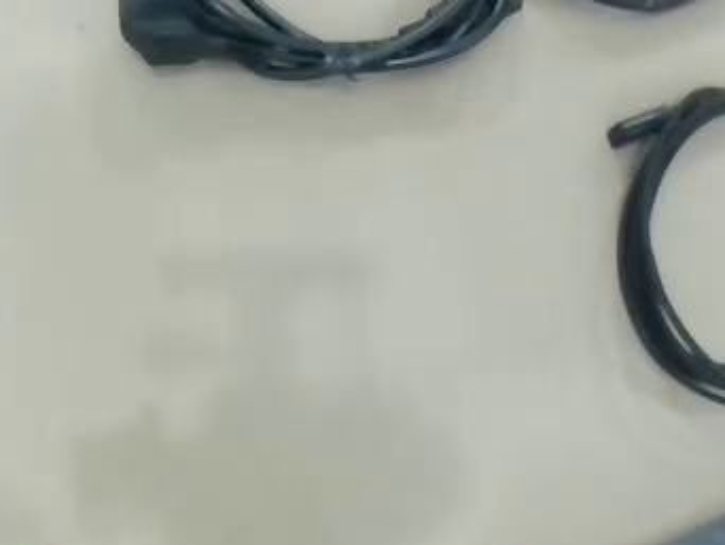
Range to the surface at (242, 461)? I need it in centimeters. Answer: about 31.8 cm
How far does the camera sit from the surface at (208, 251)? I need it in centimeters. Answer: about 32.2 cm
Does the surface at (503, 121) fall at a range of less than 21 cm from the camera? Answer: no
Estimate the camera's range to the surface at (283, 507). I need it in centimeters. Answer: about 31.9 cm
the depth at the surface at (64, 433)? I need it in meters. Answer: about 0.305 m
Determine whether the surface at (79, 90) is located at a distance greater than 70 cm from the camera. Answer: no
